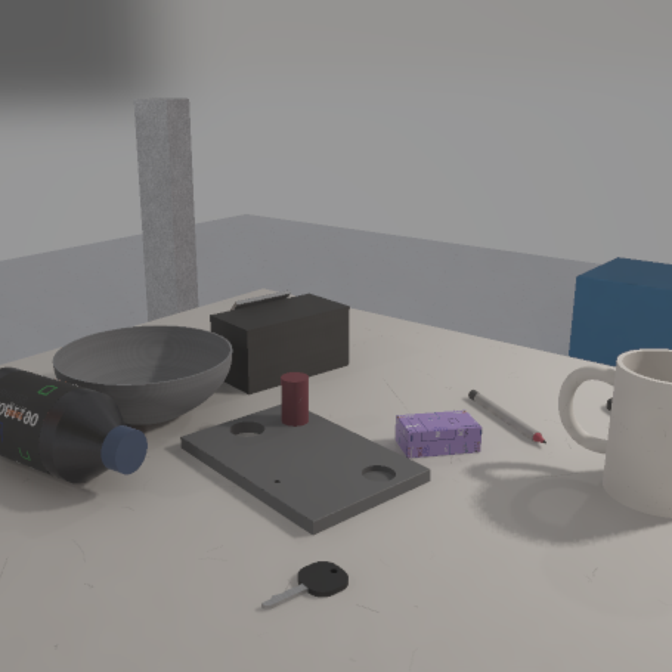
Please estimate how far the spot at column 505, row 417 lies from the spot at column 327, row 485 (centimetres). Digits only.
18
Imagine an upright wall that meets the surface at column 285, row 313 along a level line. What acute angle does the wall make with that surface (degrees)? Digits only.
88
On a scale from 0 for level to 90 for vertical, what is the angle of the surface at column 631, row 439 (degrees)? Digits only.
90
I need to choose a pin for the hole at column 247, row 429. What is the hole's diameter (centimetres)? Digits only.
3
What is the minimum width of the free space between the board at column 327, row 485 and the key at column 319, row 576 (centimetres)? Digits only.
3
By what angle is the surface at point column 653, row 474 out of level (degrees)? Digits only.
90
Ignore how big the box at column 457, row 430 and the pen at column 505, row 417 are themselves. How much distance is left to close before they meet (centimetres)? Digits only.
4
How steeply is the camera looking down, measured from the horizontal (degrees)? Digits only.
18
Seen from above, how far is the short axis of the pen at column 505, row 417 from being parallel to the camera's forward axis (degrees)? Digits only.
67
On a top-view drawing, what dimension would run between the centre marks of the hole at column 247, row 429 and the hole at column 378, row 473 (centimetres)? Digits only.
12
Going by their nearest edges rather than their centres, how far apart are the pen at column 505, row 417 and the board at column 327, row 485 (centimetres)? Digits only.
10
